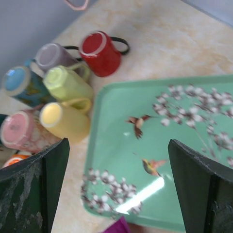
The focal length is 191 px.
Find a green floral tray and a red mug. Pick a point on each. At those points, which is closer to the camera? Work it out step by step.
Green floral tray: pixel (113, 97), depth ≈ 48.3 cm
Red mug: pixel (99, 51), depth ≈ 43.8 cm
Compare the depths: 43.8 < 48.3
Closer to the camera: red mug
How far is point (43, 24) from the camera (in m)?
0.636
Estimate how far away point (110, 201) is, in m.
0.400
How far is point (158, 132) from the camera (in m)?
0.414
